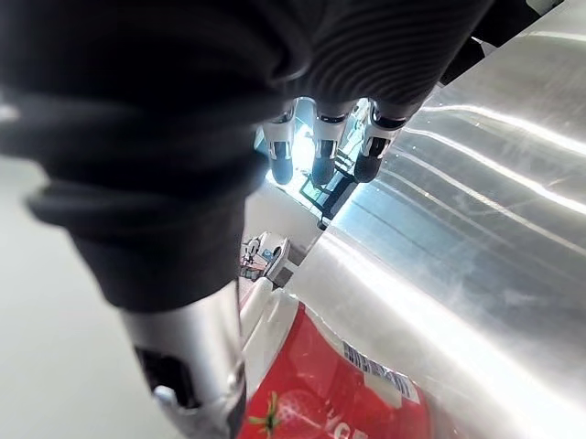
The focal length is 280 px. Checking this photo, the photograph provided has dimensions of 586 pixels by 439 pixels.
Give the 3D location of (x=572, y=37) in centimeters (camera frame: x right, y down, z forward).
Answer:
(20.2, -13.6, 18.5)

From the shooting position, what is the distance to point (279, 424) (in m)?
0.093

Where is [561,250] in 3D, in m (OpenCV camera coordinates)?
(0.142, 0.011, 0.140)

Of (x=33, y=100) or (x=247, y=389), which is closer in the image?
(x=33, y=100)

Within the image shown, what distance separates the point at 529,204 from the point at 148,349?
20.9cm

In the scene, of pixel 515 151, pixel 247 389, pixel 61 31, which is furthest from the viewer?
pixel 515 151

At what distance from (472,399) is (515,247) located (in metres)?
0.089

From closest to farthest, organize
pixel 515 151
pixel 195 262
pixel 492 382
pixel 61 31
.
pixel 61 31
pixel 195 262
pixel 492 382
pixel 515 151

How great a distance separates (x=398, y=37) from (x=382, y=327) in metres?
0.209

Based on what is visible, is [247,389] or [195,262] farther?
[247,389]

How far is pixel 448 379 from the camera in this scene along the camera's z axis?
0.160 m

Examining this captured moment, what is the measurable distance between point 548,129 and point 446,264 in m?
0.108

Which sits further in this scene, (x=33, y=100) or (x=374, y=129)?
(x=374, y=129)

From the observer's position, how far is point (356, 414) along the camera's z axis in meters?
0.103

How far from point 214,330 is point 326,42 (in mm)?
74

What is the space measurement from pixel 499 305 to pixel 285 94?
16.7 centimetres

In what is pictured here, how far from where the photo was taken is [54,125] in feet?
0.142

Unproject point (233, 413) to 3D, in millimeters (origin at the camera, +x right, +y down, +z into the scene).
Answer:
(-15, 53, 79)

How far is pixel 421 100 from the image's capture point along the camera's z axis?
0.102 metres

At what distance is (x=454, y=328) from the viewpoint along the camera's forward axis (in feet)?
0.561

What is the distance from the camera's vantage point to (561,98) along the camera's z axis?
176mm

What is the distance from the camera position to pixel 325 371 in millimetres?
106

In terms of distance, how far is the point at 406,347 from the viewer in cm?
19.5
